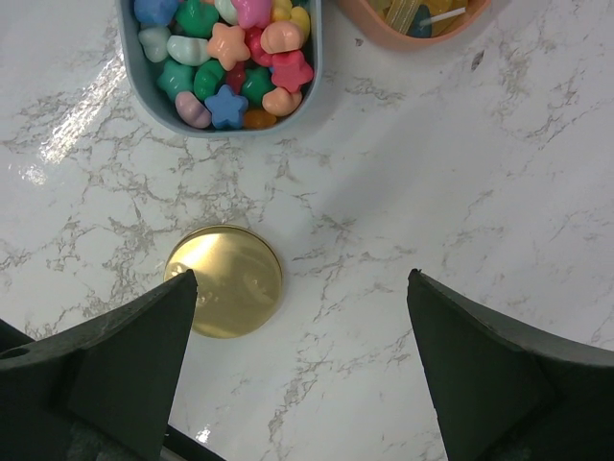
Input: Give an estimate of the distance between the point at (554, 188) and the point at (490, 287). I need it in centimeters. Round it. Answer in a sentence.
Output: As the crow flies, the point at (554, 188) to the point at (490, 287) is 9 centimeters.
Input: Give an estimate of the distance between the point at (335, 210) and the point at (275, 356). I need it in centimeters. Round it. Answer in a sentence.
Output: As the crow flies, the point at (335, 210) to the point at (275, 356) is 13 centimeters.
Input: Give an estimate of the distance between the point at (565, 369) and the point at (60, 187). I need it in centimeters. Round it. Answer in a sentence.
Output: As the crow flies, the point at (565, 369) to the point at (60, 187) is 28 centimeters.
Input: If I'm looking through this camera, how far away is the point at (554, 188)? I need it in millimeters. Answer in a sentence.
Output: The distance from the camera to the point at (554, 188) is 279 millimeters.
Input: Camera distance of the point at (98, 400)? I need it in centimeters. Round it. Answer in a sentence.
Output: The point at (98, 400) sits 8 centimeters from the camera.
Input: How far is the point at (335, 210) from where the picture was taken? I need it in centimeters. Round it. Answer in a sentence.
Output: The distance from the camera to the point at (335, 210) is 27 centimeters.
